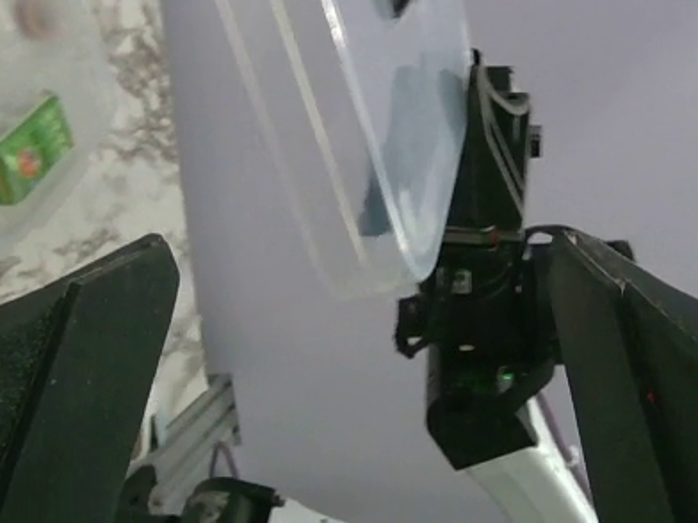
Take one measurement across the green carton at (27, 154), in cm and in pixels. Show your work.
Actual size: about 2.8 cm
Endpoints: (12, 132), (44, 177)
Apparent size = sqrt((44 - 12)^2 + (177 - 132)^2) = 55 px
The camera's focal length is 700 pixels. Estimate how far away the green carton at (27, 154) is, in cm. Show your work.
Depth = focal length * actual size / apparent size = 700 * 2.8 / 55 = 35.6 cm
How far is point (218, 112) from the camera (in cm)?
82.9
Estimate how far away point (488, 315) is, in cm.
39.1
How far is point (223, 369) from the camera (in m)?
0.851
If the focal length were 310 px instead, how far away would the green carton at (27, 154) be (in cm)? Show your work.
Depth = focal length * actual size / apparent size = 310 * 2.8 / 55 = 15.8 cm
